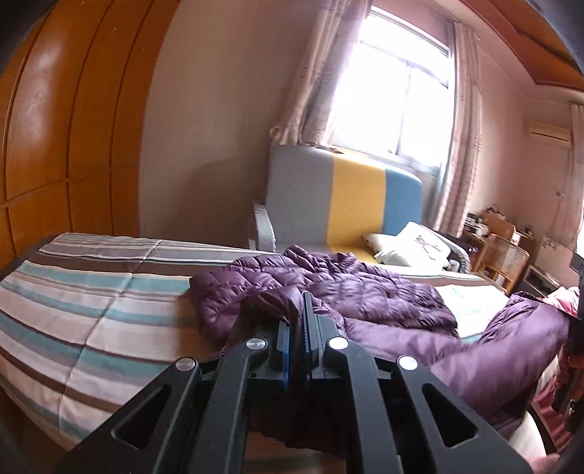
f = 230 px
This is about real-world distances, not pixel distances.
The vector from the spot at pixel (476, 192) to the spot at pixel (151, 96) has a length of 294 centimetres.
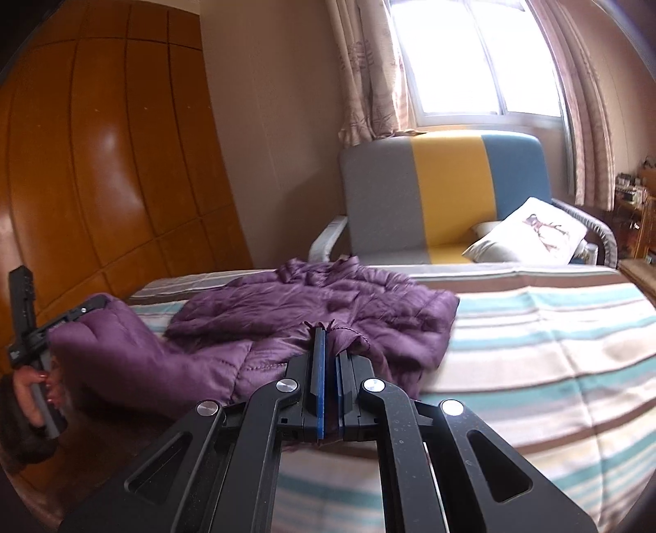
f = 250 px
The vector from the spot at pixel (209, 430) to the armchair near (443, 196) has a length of 121 centimetres.
